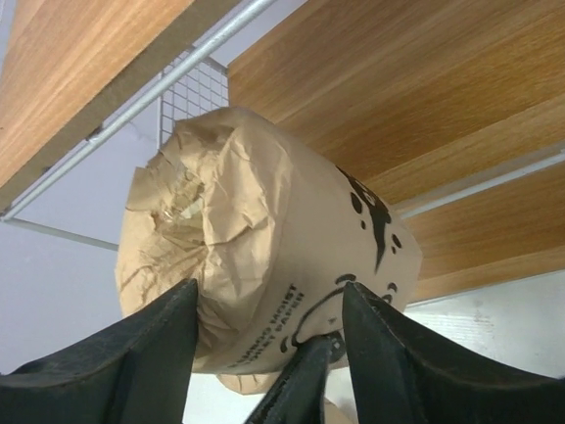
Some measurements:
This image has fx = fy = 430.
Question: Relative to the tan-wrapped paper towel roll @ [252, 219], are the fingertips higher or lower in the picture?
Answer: Lower.

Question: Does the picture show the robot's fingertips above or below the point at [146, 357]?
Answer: Above.

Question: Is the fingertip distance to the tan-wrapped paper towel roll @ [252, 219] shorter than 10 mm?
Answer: No.

